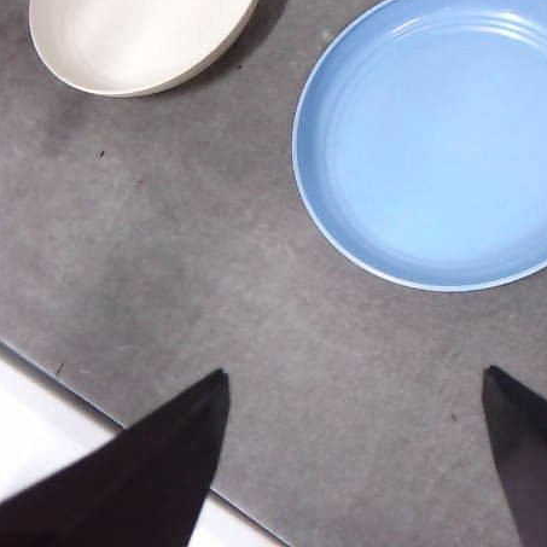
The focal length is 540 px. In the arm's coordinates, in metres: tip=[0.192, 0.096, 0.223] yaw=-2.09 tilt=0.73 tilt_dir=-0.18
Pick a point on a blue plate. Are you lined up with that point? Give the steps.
Blue plate: at (464, 139)
Where the gripper would land, going straight down: (453, 415)
Gap right in the picture ≈ 0.015 m
Gap up in the picture ≈ 0.167 m
Picture right, in the arm's axes = (cos(yaw), sin(yaw)) = (cos(-2.09), sin(-2.09)) = (-0.496, -0.868)
Picture up, in the arm's axes = (-sin(yaw), cos(yaw)) = (0.868, -0.496)
Move = gap right × picture right + gap up × picture up = 0.015 × (-0.496, -0.868) + 0.167 × (0.868, -0.496) = (0.138, -0.096) m
Target = tip + move = (0.192, 0.096) + (0.138, -0.096) = (0.330, 0.000) m
Distance to move = √(0.138² + (-0.096)²) = 0.168 m
Lined up (within 0.02 m)? 0.168 ≥ 0.02, so no
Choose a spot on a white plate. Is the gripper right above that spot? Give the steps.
White plate: at (116, 30)
Where the gripper would land, going straight down: (453, 415)
Gap right in the picture ≈ -0.243 m
Gap up in the picture ≈ 0.285 m
Picture right, in the arm's axes = (cos(yaw), sin(yaw)) = (cos(-2.09), sin(-2.09)) = (-0.496, -0.868)
Picture up, in the arm's axes = (-sin(yaw), cos(yaw)) = (0.868, -0.496)
Move = gap right × picture right + gap up × picture up = -0.243 × (-0.496, -0.868) + 0.285 × (0.868, -0.496) = (0.368, 0.070) m
Target = tip + move = (0.192, 0.096) + (0.368, 0.070) = (0.560, 0.166) m
Distance to move = √(0.368² + 0.070²) = 0.375 m
Lined up (within 0.02 m)? 0.375 ≥ 0.02, so no
